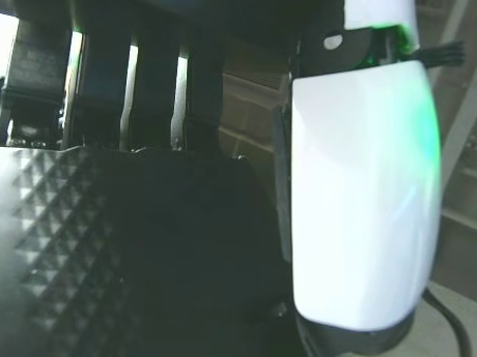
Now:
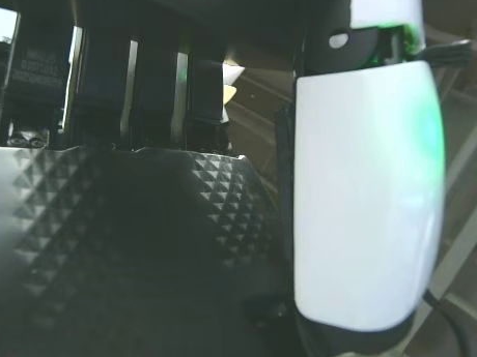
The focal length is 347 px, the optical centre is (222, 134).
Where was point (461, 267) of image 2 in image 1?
[449, 181]
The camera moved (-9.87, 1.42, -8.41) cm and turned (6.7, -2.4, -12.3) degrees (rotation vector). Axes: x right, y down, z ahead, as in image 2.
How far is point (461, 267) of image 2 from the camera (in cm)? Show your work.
Match in image 1: (449, 181)
Lens distortion: too large to triangulate
Depth by eye ~ 211.0 cm
